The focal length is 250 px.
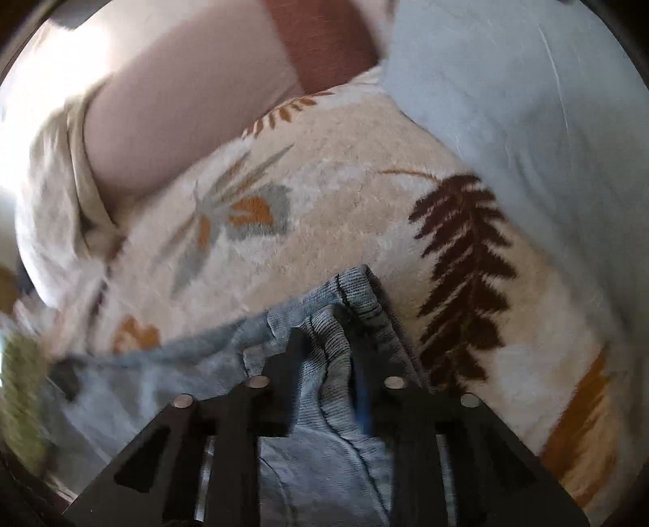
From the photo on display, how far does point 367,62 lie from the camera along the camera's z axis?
22.8cm

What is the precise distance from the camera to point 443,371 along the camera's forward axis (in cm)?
9.9

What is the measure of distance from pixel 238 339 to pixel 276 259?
0.179ft

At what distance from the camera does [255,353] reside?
11.6cm

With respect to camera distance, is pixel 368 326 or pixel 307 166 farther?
pixel 307 166

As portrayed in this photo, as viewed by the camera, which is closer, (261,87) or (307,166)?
(307,166)

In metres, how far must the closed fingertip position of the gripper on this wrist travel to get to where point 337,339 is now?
0.027

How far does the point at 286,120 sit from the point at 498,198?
21.6cm

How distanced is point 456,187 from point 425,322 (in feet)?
0.293

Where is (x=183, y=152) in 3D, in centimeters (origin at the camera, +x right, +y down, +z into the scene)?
(-18.2, -15.4, 26.4)

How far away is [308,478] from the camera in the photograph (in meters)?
0.087

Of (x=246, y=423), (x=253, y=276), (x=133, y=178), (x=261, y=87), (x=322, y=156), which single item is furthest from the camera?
(x=133, y=178)

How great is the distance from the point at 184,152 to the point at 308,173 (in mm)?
206

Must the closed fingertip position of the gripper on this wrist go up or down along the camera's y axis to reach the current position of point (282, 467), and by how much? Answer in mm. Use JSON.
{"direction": "down", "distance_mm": 60}

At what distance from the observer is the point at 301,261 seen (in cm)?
14.6

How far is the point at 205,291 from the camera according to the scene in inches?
6.29

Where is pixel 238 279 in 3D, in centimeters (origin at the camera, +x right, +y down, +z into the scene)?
(-5.4, 0.6, 15.4)

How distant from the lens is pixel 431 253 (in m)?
0.124

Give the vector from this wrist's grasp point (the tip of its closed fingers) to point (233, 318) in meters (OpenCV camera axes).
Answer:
(-0.055, -0.007, 0.013)

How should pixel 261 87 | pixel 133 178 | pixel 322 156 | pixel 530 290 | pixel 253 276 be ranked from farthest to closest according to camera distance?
1. pixel 133 178
2. pixel 261 87
3. pixel 322 156
4. pixel 253 276
5. pixel 530 290

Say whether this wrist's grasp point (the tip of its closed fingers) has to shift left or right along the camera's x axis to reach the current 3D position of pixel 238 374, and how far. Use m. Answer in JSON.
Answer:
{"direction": "left", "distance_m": 0.044}

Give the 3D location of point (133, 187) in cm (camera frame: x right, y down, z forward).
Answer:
(-28.2, -12.4, 27.8)

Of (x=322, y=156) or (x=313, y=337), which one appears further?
(x=322, y=156)

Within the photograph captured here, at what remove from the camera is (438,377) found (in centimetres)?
9.9

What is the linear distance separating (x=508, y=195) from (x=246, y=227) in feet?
0.589

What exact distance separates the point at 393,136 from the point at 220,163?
181 mm

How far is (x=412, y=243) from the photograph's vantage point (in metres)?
0.130
